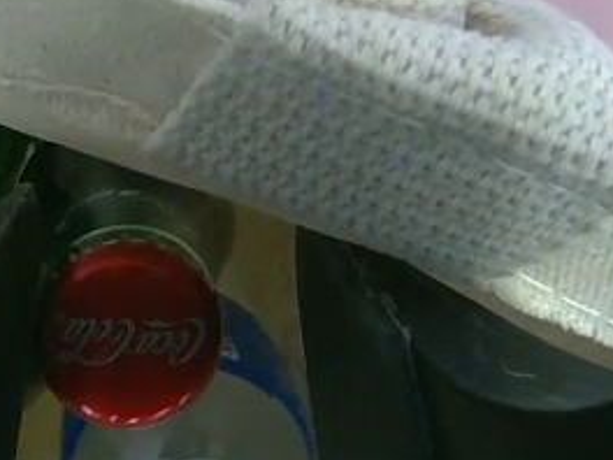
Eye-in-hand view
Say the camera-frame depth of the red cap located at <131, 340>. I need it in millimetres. Somewhere near 127 mm.
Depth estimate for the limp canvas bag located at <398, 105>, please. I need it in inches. Somewhere near 3 in.
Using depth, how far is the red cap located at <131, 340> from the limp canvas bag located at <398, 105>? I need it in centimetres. Around 7 cm, point to point.
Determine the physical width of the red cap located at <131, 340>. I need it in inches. I'd say 1 in.
